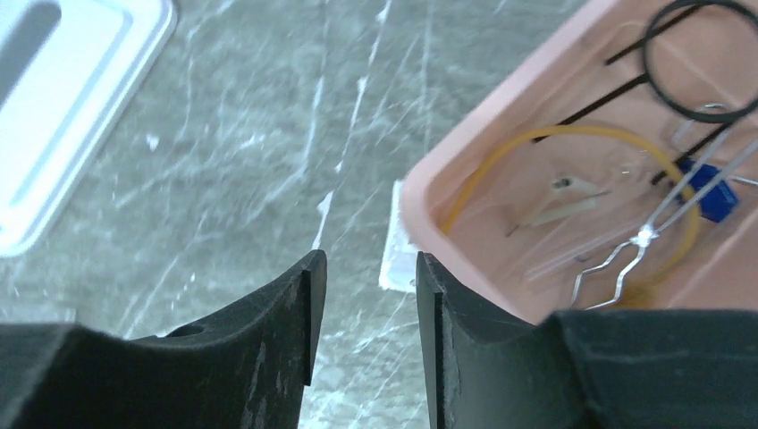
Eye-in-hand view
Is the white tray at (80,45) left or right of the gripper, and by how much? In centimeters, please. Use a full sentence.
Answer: For the fingers to line up with the white tray at (80,45), the hand should shift 29.0 cm to the left.
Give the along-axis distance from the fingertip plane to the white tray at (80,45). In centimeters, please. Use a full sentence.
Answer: In the gripper's forward direction, the gap from the tips to the white tray at (80,45) measures 27.8 cm.
